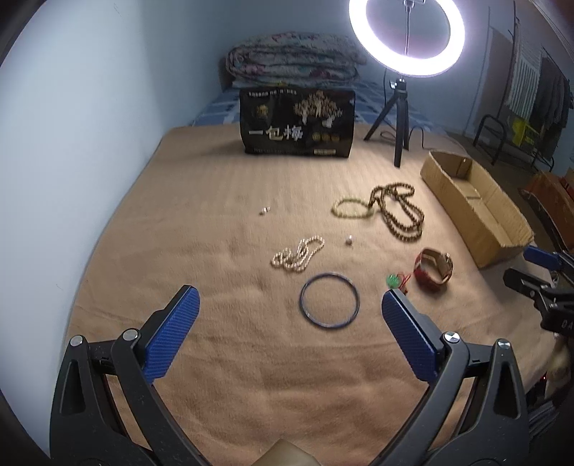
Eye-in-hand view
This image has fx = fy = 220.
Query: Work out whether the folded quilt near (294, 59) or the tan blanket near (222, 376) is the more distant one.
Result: It would be the folded quilt.
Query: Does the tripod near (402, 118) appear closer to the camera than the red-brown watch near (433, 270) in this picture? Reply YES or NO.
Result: NO
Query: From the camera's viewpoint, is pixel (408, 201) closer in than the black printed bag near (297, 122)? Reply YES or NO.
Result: YES
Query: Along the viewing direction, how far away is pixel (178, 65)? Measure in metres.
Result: Around 0.506 m.
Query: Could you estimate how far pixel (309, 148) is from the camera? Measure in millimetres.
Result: Estimated at 439 mm.
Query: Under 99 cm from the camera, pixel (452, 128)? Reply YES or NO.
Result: NO
